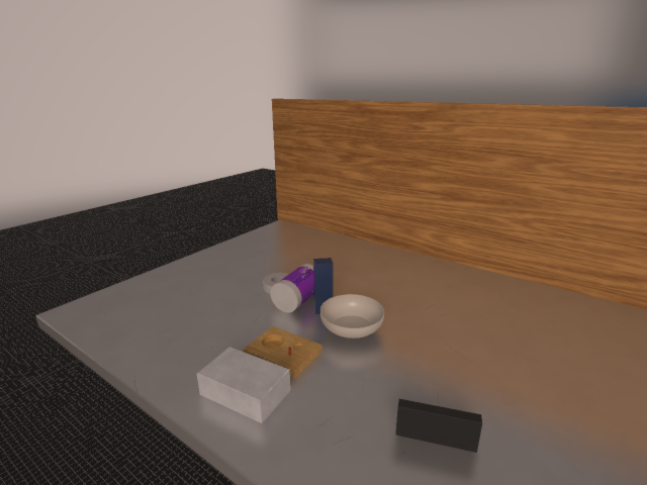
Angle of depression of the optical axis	22 degrees
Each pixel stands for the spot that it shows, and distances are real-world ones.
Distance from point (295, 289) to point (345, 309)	10 cm
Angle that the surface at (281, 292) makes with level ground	90 degrees
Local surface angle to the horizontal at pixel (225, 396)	90 degrees
